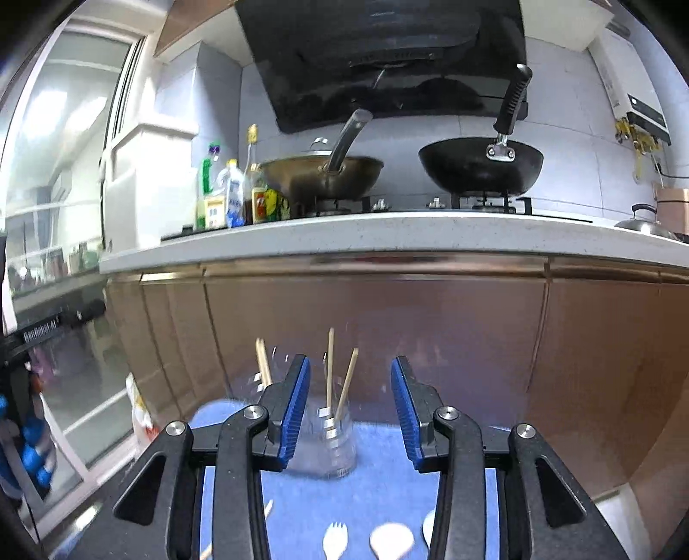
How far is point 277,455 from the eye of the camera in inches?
2.47

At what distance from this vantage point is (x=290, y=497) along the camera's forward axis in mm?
273

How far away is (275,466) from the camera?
63 millimetres

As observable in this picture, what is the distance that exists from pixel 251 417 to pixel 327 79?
0.923 metres

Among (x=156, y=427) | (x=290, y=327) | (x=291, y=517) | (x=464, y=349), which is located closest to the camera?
(x=291, y=517)

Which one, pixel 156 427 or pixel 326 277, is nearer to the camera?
pixel 326 277

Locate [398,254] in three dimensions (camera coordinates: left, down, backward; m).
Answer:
(-0.062, -0.050, -0.332)

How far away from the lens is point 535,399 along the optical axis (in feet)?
1.088

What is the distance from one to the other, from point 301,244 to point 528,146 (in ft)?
1.556

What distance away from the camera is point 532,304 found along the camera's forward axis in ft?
0.987

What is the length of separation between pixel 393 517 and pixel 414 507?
3.0 cm

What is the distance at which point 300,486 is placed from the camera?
29.4 centimetres

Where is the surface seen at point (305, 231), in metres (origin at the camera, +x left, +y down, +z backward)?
(0.061, -0.085, -0.348)

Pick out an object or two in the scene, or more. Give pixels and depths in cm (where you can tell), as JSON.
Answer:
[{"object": "clear holder", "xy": [327, 444]}, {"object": "white spoon", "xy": [389, 539]}, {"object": "white spork", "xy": [335, 539]}, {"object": "blue mat", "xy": [379, 486], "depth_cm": 28.8}]

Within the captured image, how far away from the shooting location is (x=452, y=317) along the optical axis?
337mm

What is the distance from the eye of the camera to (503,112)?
0.307 m

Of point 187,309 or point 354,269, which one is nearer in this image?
point 354,269

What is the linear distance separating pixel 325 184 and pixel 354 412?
482 mm
